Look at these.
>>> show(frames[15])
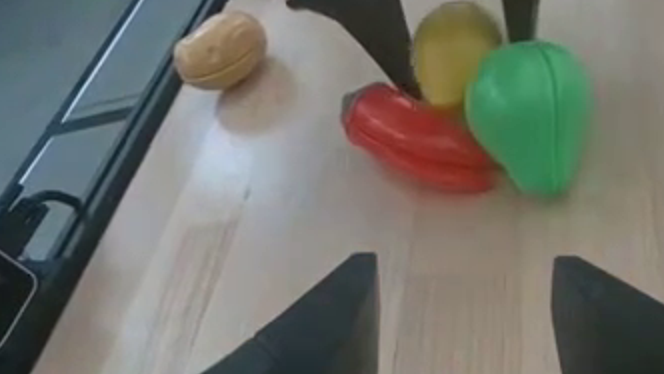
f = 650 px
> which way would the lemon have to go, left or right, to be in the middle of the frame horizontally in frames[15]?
left
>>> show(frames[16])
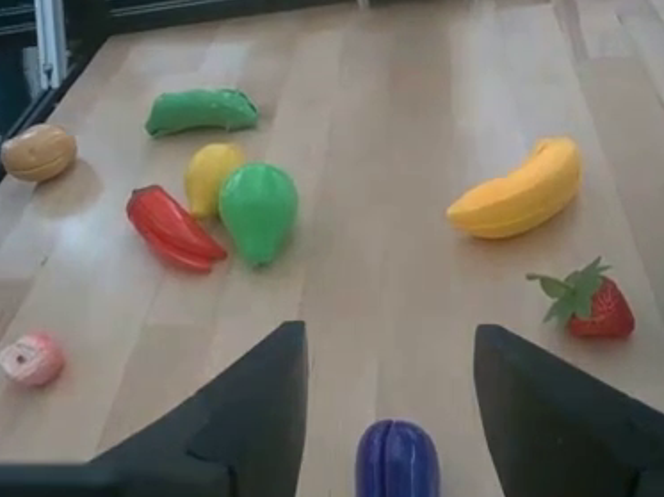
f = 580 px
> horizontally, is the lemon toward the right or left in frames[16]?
left
